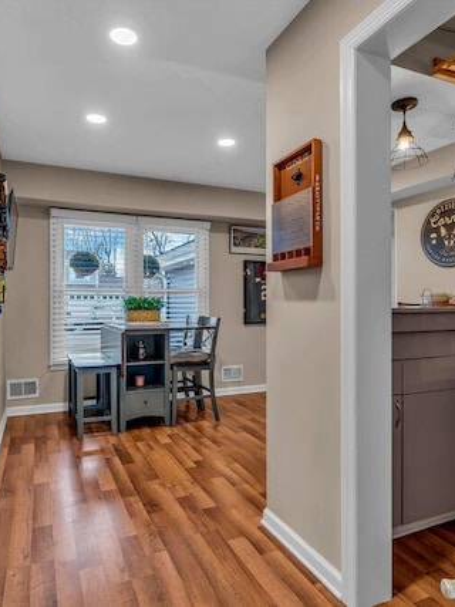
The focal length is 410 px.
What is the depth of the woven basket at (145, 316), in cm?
415.2
